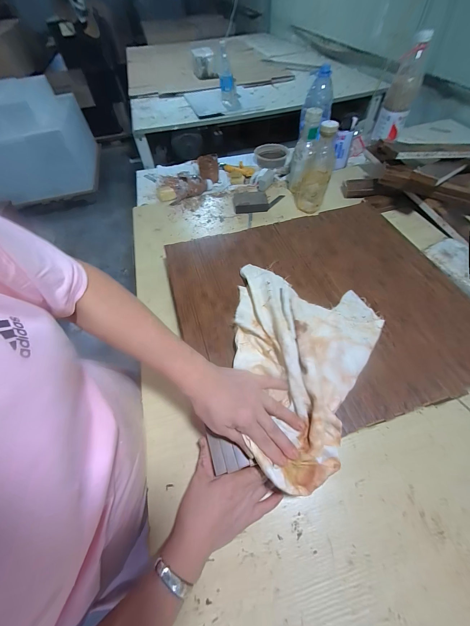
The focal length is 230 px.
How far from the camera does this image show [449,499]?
0.333 m

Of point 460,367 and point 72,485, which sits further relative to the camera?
point 460,367

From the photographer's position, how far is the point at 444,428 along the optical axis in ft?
1.256

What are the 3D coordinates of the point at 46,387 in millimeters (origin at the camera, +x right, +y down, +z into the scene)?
(-161, 64, 200)

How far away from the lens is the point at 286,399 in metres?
0.350

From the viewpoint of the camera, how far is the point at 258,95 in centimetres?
133.7

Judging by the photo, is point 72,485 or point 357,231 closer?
point 72,485

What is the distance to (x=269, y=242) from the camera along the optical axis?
551mm

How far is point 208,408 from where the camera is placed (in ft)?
0.976

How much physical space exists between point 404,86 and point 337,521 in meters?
1.082

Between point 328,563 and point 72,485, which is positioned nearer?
point 72,485

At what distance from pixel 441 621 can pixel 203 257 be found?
634 millimetres

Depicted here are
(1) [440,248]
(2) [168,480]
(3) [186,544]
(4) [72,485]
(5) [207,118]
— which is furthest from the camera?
(5) [207,118]

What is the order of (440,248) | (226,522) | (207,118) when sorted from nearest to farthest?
1. (226,522)
2. (440,248)
3. (207,118)

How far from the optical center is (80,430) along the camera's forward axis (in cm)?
22.2

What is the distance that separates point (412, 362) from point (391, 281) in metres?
0.168

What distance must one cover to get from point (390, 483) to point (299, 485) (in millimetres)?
158

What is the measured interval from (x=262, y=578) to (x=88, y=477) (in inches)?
10.42

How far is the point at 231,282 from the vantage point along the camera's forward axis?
1.583ft

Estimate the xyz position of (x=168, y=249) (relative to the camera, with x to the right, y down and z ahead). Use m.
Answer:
(-0.158, -0.151, 0.553)

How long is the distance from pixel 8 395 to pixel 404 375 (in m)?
0.478

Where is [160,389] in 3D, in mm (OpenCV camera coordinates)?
(-135, 139, 423)

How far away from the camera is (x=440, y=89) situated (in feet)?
3.136
